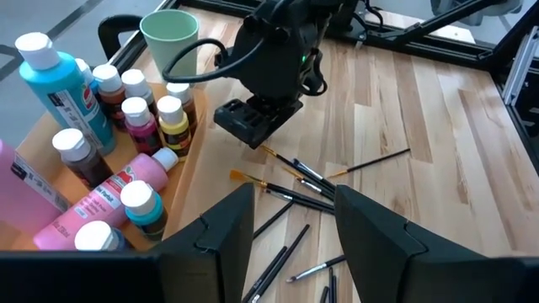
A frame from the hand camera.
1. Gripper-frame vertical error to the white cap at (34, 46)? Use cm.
up by 6.3 centimeters
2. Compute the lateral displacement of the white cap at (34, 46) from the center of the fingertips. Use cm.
left by 23.0 centimeters
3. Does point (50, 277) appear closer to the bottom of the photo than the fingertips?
yes
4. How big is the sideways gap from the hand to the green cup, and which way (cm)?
left by 17.3 centimeters
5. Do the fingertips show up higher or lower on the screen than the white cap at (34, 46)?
lower
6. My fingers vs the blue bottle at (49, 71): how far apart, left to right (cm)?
left by 22.9 centimeters
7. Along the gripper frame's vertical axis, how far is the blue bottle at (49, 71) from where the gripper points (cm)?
up by 4.1 centimeters
